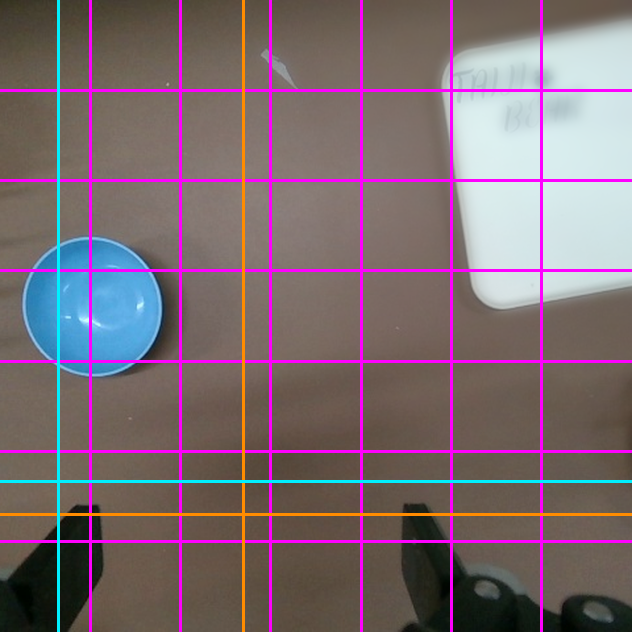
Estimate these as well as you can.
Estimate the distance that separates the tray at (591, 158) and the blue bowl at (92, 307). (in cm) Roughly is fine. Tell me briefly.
About 54 cm, straight-line.
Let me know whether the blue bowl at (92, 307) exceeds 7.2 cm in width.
yes
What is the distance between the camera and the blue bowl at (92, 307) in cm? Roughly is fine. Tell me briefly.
Roughly 52 cm from the viewpoint.
